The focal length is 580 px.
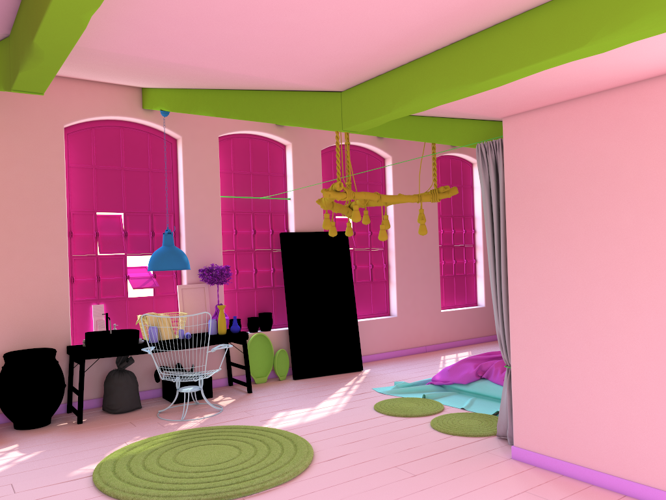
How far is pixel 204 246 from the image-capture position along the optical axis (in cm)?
814

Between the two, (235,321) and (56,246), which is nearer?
(56,246)

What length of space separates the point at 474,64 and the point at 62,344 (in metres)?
6.08

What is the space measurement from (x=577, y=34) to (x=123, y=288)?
6.60m

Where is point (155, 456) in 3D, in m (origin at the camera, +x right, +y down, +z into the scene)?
(-1.59, 1.79, 5.19)

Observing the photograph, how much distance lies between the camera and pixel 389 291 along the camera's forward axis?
1034 centimetres

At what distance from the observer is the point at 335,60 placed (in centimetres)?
337

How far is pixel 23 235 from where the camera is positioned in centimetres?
684

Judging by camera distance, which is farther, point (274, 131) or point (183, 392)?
point (274, 131)

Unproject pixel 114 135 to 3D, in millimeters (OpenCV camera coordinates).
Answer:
(-2912, -1616, 7675)

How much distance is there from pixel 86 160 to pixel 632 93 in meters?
6.31

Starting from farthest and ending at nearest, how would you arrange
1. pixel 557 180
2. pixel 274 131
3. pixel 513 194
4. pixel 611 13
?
pixel 274 131 → pixel 513 194 → pixel 557 180 → pixel 611 13

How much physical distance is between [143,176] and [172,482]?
4599 mm

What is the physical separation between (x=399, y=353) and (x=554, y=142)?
6.18 m

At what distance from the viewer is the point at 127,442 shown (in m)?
5.79

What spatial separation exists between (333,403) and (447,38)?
4991 mm

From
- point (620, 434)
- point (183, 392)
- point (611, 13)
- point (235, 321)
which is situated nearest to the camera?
point (611, 13)

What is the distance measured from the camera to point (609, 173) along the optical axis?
4198 millimetres

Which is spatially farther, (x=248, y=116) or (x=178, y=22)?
(x=248, y=116)

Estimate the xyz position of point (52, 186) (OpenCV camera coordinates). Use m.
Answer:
(-3.42, -0.85, 7.03)

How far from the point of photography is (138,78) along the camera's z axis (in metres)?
5.47

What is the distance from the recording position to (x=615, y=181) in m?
4.16

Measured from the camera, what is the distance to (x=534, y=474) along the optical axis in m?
4.58
